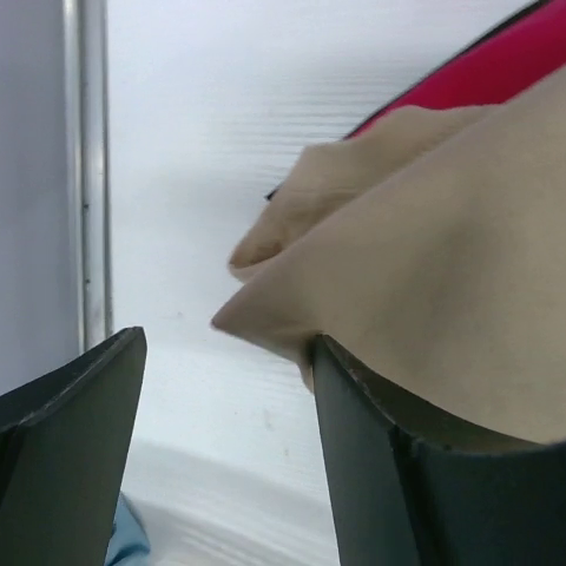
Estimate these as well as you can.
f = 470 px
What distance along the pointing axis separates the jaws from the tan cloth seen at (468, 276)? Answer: Approx. 1.9 cm
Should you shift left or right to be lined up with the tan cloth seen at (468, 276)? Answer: Right
